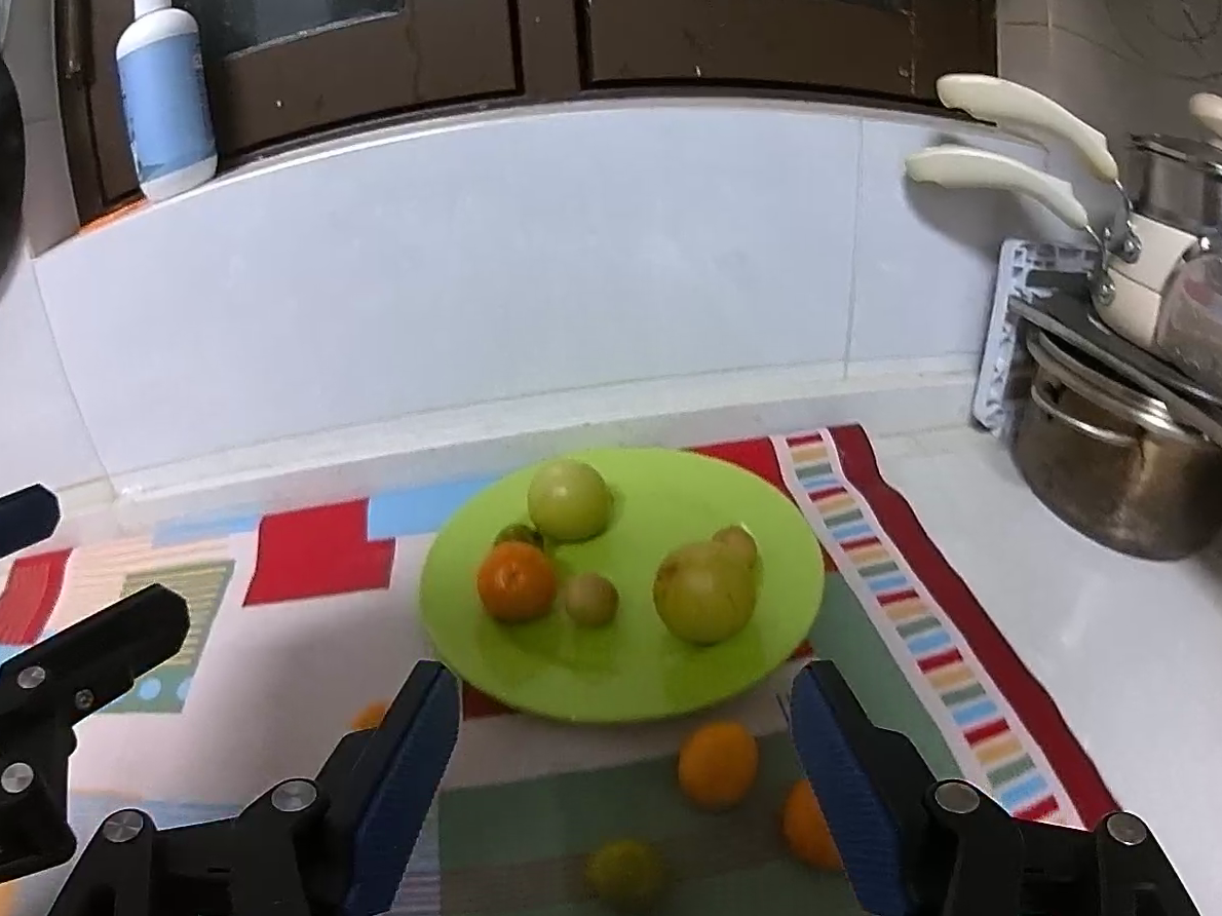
The actual distance between the plate at (623, 671) and the brownish-yellow round fruit at (703, 587) is close to 5.6 centimetres.
The span of the brownish-yellow round fruit at (703, 587) from edge to edge is 4.6 centimetres.
